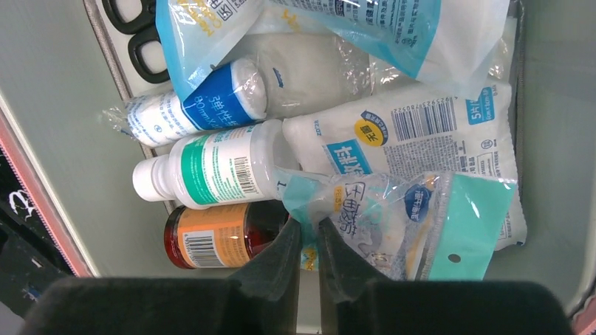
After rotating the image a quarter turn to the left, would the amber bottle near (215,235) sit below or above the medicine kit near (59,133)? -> Above
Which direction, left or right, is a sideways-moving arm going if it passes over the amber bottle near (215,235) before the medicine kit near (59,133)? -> Left
